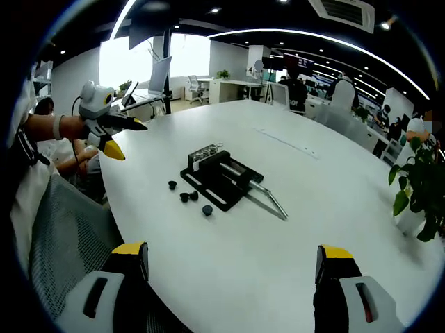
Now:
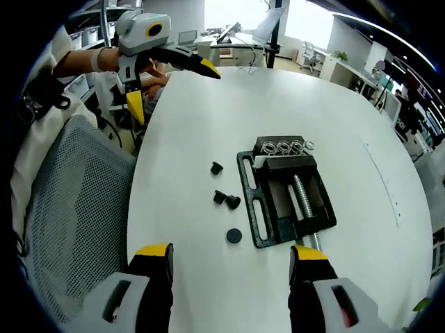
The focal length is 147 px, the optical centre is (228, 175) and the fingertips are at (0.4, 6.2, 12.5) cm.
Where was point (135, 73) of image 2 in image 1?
[103, 130]
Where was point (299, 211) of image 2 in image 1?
[233, 180]
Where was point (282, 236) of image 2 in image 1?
[235, 197]
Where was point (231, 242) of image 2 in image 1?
[207, 214]
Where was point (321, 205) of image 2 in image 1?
[244, 170]
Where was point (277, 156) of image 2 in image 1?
[204, 158]
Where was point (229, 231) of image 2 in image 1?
[203, 208]
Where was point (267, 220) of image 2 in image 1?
[219, 194]
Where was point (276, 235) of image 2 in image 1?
[231, 199]
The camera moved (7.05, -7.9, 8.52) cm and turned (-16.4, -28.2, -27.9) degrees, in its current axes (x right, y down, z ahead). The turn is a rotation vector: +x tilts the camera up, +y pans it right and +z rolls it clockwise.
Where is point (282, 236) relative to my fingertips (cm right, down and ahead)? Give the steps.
In image 1: (235, 197)
Lens distortion: too large to triangulate
Depth by eye ≈ 15.4 cm
Right of the camera ≈ 6.3 cm
Down from the camera ≈ 7.1 cm
From the fingertips = (right, down, depth) - fingertips = (6.3, 7.1, 15.4) - (0.4, 6.2, 12.5) = (5.9, 0.9, 2.9) cm
Between the fingers? no
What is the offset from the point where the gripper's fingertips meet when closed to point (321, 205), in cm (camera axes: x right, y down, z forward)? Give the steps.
In image 1: (244, 170)
Lens distortion: too large to triangulate
Depth by eye ≈ 17.0 cm
Right of the camera ≈ 12.7 cm
Down from the camera ≈ 4.0 cm
From the fingertips = (right, down, depth) - fingertips = (12.7, 4.0, 17.0) - (0.4, 6.2, 12.5) = (12.3, -2.2, 4.5) cm
Between the fingers? no
